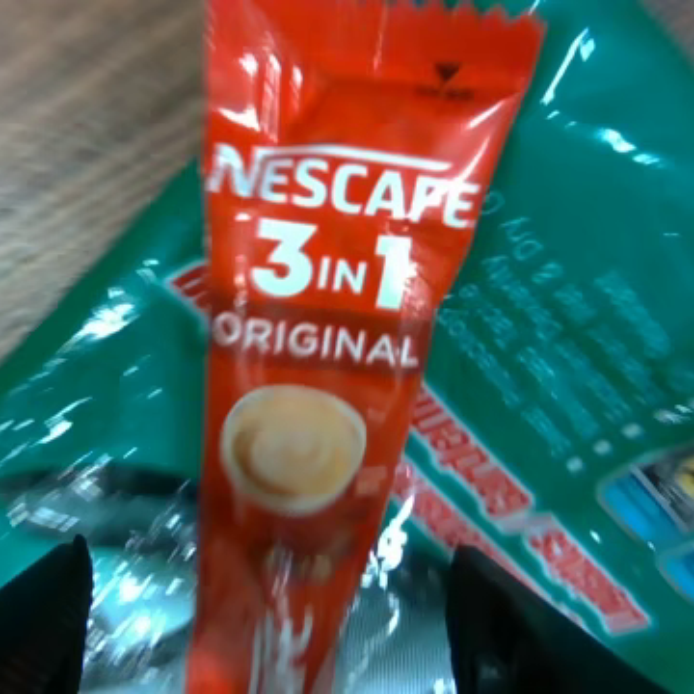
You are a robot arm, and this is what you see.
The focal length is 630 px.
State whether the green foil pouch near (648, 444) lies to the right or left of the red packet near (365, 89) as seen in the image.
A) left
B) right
B) right
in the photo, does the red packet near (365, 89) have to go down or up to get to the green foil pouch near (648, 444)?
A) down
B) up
A) down
